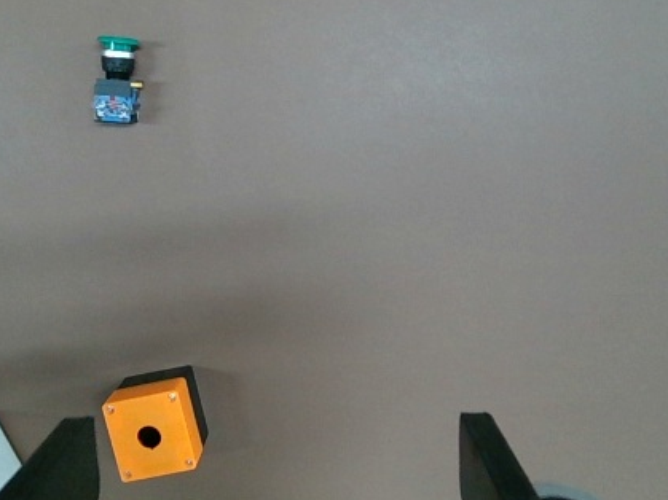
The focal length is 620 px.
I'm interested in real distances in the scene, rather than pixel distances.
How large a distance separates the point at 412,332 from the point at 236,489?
0.247 meters

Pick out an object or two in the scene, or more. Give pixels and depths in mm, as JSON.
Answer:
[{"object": "orange box", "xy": [153, 427], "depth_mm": 580}, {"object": "green-capped switch", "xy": [115, 80], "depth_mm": 545}]

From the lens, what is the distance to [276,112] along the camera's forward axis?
0.579 meters

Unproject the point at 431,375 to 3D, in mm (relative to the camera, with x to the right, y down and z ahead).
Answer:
(97, 124, 631)

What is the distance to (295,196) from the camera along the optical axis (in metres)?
0.595

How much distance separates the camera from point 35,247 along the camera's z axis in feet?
1.981

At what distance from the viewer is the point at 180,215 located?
23.57 inches

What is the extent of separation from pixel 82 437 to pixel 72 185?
498 mm

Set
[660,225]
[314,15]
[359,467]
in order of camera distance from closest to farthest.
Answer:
[314,15] → [660,225] → [359,467]

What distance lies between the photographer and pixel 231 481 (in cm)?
65.5

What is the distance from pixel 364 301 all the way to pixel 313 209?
0.105 metres

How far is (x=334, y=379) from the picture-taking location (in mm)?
633

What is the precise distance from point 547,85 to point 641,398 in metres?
0.329

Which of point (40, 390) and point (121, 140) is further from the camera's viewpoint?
point (40, 390)

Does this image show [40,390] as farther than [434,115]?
Yes

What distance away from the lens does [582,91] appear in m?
0.575

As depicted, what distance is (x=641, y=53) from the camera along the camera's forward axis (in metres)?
0.567

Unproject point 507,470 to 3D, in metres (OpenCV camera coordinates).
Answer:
(0.034, 0.043, 0.124)
